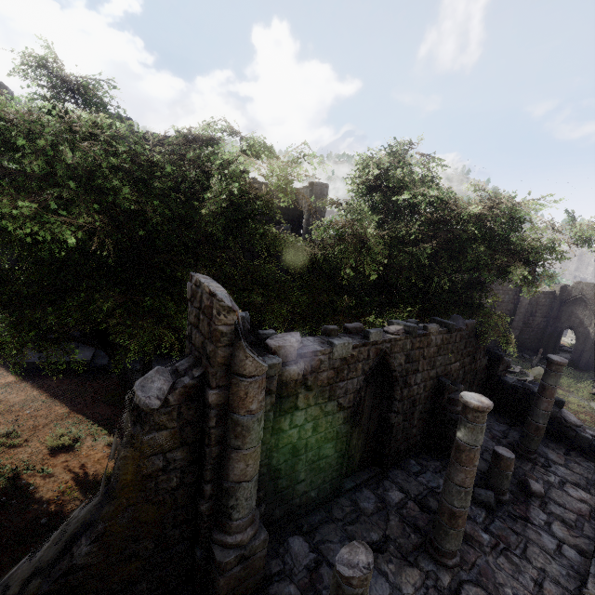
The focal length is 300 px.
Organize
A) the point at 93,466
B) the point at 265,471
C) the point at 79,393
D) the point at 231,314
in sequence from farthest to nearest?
the point at 79,393, the point at 93,466, the point at 265,471, the point at 231,314

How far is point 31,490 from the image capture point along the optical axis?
8.29m

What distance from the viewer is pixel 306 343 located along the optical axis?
6.71 m

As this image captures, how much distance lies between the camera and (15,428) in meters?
10.5

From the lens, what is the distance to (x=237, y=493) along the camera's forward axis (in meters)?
5.16

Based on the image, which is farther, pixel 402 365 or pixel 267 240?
pixel 267 240

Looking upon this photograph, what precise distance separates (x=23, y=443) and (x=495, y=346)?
139 ft

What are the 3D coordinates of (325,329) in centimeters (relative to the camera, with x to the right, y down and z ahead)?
(71, 80, 740)

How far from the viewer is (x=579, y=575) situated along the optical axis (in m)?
7.02

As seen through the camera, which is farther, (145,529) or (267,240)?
(267,240)

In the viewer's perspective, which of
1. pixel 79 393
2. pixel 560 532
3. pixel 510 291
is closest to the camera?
pixel 560 532

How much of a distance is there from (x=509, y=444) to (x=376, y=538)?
8122 mm

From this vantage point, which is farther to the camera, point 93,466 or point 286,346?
point 93,466

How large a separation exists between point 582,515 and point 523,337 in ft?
110

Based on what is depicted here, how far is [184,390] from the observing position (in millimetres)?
4715

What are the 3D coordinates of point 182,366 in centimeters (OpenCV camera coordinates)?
(-196, 118, 508)

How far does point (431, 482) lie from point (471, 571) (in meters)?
2.69

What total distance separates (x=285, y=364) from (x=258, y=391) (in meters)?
1.15

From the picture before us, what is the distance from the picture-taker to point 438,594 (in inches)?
243

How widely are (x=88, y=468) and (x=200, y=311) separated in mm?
8480

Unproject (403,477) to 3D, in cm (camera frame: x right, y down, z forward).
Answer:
(333, 567, 938)

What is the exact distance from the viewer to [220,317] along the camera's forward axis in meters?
4.44

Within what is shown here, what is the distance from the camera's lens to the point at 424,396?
10.3 metres
